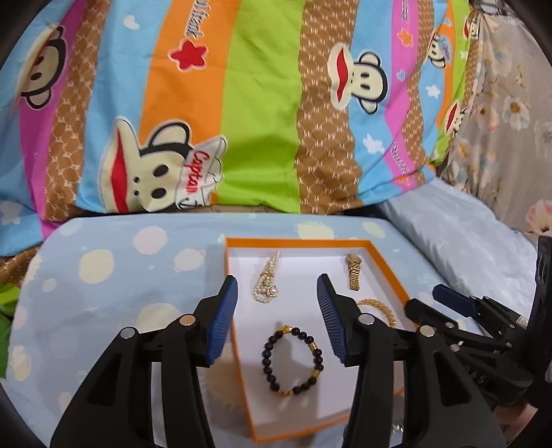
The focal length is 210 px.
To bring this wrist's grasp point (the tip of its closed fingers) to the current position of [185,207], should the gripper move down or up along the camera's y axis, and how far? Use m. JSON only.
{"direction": "up", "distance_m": 0.060}

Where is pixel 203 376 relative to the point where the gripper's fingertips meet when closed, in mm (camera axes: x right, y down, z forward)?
(-60, 92, 4)

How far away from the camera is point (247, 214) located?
331mm

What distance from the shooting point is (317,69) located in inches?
14.17

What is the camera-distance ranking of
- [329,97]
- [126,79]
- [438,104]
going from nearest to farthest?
[126,79] < [329,97] < [438,104]

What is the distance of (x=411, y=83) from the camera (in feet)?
1.565

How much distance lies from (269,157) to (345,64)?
1.048 ft

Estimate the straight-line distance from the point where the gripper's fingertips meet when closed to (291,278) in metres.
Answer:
0.120

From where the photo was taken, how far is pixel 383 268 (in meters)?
0.260

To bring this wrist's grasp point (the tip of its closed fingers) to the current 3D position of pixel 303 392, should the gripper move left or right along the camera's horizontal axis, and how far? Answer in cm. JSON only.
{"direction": "right", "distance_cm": 2.4}

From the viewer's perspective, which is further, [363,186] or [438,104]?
[438,104]

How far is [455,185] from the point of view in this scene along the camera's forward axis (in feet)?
2.700

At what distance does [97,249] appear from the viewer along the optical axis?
197 millimetres

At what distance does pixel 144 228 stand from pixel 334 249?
0.866 ft

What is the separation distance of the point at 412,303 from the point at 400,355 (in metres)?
0.103

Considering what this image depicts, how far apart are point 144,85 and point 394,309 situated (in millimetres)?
478

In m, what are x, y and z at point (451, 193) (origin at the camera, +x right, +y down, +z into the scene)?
(0.706, -0.122, 0.630)

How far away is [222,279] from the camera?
0.221 metres

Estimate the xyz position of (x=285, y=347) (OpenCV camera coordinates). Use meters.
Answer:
(0.009, 0.115, 0.174)

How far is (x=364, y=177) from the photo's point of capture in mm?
421

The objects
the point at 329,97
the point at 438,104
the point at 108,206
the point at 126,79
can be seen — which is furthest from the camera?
the point at 438,104

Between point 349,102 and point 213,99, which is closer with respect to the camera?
point 213,99

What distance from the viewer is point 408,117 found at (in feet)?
1.736

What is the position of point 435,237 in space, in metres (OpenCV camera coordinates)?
(0.321, 0.028, 0.339)

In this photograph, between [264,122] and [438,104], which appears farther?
[438,104]

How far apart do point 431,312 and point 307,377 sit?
0.119 metres

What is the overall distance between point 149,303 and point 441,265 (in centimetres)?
45.3
